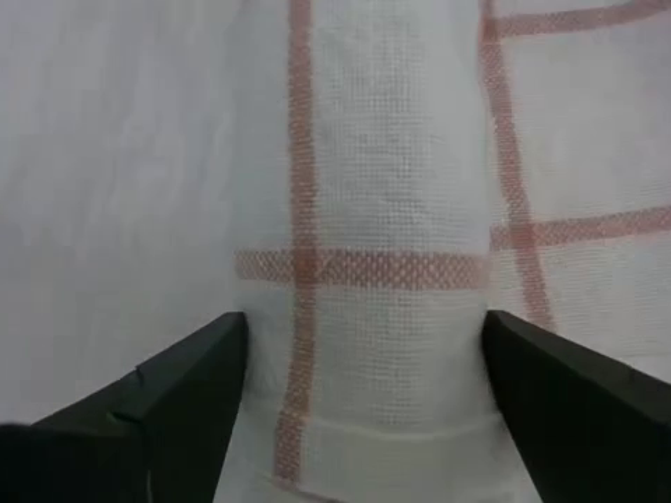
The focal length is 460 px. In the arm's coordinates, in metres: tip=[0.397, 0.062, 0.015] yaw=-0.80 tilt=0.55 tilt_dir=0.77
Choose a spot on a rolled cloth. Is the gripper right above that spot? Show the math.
Rolled cloth: at (362, 405)
Going straight down, the gripper lands at: (366, 330)
Gap right in the picture ≈ -0.002 m
Gap up in the picture ≈ -0.016 m
Picture right, in the arm's axes = (cos(yaw), sin(yaw)) = (cos(-0.80), sin(-0.80)) = (0.697, -0.717)
Picture up, in the arm's axes = (-sin(yaw), cos(yaw)) = (0.717, 0.697)
Move = gap right · picture right + gap up · picture up = -0.002 · (0.697, -0.717) + (-0.016) · (0.717, 0.697) = (-0.013, -0.010) m
New position = tip + move = (0.397, 0.062) + (-0.013, -0.010) = (0.384, 0.052) m
Length of the move = √((-0.013)² + (-0.010)²) = 0.016 m
Lined up (within 0.02 m)? 0.016 < 0.02, so yes
